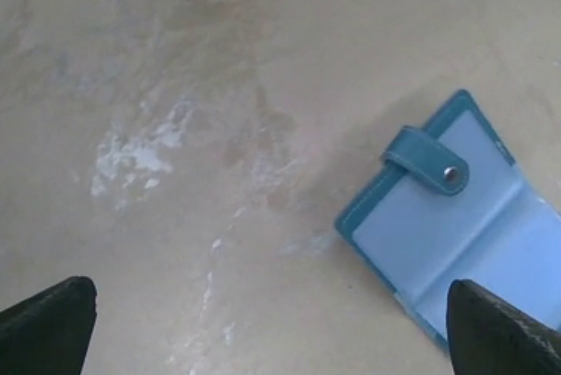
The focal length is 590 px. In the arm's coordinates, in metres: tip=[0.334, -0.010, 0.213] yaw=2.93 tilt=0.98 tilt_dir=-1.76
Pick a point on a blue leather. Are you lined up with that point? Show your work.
Blue leather: pixel (416, 151)
Where the gripper would land if lowered straight down: (296, 287)
Offset right in the picture ≈ 0.064 m
Offset up in the picture ≈ 0.070 m
Picture right, in the arm's axes = (cos(yaw), sin(yaw)) = (cos(2.93), sin(2.93)) = (-0.978, 0.210)
Picture up, in the arm's axes = (-sin(yaw), cos(yaw)) = (-0.210, -0.978)
Move = offset right * picture right + offset up * picture up = 0.064 * (-0.978, 0.210) + 0.070 * (-0.210, -0.978) = (-0.077, -0.055) m
New position = tip + move = (0.334, -0.010) + (-0.077, -0.055) = (0.257, -0.065) m
Distance to move = sqrt((-0.077)^2 + (-0.055)^2) = 0.095 m
Lined up (within 0.02 m)? 0.095 >= 0.02, so no
